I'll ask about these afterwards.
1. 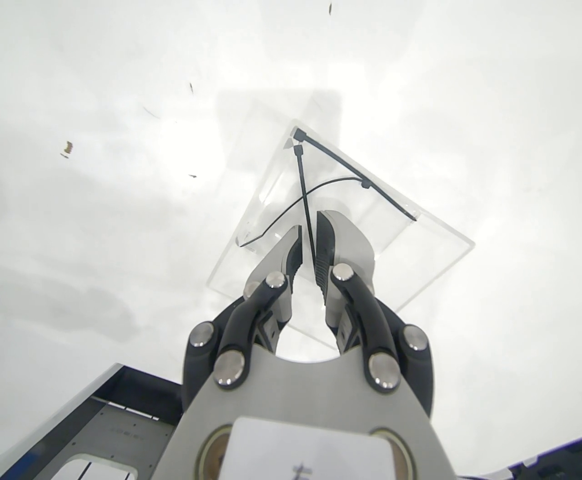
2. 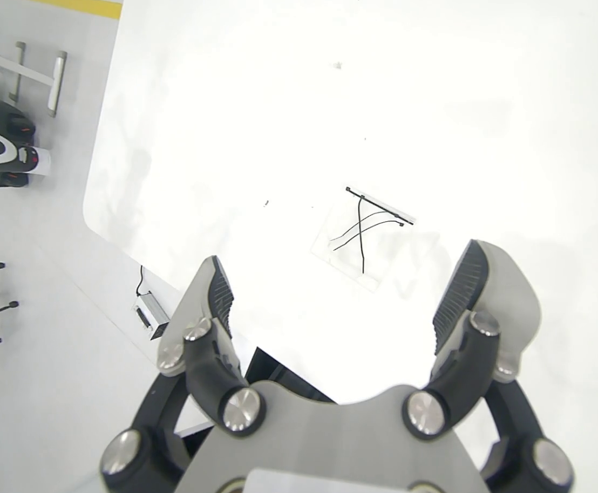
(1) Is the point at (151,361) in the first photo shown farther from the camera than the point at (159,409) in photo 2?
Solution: yes
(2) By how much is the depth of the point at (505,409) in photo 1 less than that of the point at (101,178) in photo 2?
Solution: 38 cm
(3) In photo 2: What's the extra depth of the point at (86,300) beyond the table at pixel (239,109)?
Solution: 165 cm
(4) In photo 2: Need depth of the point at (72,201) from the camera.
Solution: 209 cm
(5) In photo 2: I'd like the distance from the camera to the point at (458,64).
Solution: 23 cm
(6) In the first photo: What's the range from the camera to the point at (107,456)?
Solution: 43 cm
